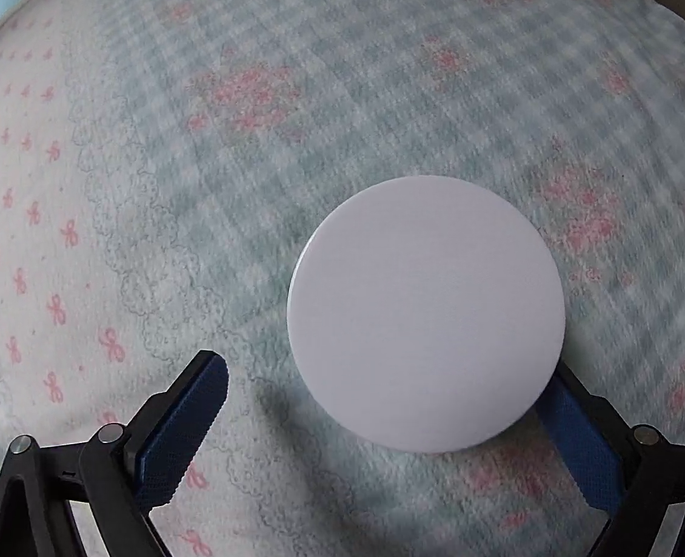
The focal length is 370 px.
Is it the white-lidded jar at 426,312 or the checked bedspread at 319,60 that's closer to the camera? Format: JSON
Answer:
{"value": "white-lidded jar"}
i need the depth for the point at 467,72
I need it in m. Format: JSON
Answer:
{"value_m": 0.147}
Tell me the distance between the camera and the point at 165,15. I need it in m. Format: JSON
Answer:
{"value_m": 0.180}
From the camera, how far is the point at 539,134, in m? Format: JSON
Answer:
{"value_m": 0.137}
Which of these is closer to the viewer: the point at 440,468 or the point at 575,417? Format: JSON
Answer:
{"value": "point at 575,417"}
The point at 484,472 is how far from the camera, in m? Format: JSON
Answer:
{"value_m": 0.110}
